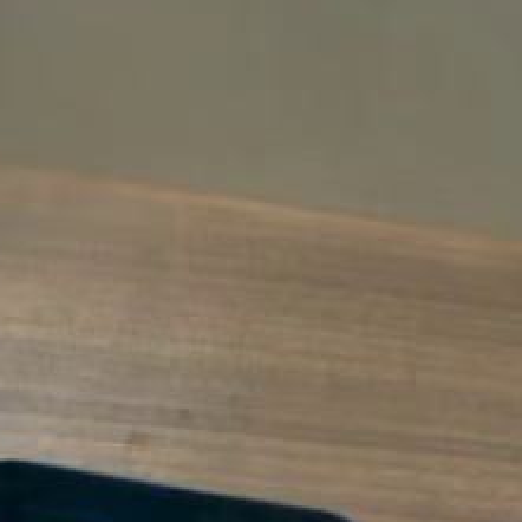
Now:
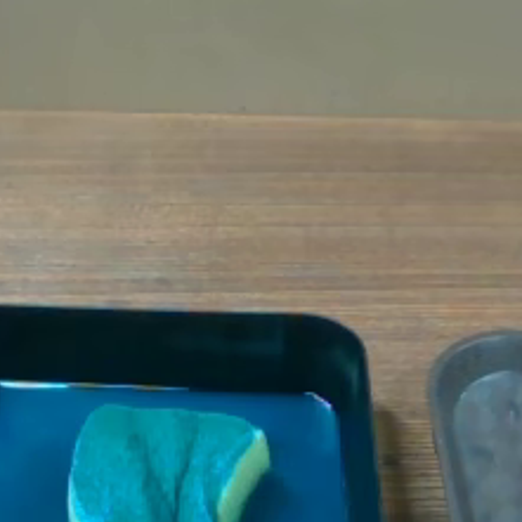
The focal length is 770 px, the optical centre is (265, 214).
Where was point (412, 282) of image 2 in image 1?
[429, 444]
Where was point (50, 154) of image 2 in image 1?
[85, 235]
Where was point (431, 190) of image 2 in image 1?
[458, 327]
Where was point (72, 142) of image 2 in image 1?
[107, 221]
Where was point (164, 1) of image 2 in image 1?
[214, 91]
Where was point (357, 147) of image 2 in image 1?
[389, 262]
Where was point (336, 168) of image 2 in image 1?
[366, 287]
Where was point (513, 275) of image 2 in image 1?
out of view
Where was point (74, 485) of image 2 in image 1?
out of view
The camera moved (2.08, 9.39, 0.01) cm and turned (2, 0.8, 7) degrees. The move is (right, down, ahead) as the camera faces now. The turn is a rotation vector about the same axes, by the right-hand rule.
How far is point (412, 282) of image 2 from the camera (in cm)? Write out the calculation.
Match in image 1: (429, 444)
Lens distortion: small
With the camera's turn undone = (429, 444) rotated by (-2, -0.8, -7) degrees = (448, 451)
Parallax in y = 451 - 282 = 169 px
Pixels from centre = 451 - 214 = 237 px
Depth = (focal length * move down - pixels from centre * move ahead) / parallax = (770 * 9.39 - 237 * 0.01) / 169 = (7230.3 - 2.37) / 169 = 7227.93 / 169 = 42.8 cm
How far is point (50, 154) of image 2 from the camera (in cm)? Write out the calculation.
Match in image 1: (85, 235)
Lens distortion: small
With the camera's turn undone = (85, 235) rotated by (-2, -0.8, -7) degrees = (79, 285)
Parallax in y = 285 - 154 = 131 px
Pixels from centre = 285 - 214 = 71 px
Depth = (focal length * move down - pixels from centre * move ahead) / parallax = (770 * 9.39 - 71 * 0.01) / 131 = (7230.3 - 0.71) / 131 = 7229.59 / 131 = 55.2 cm
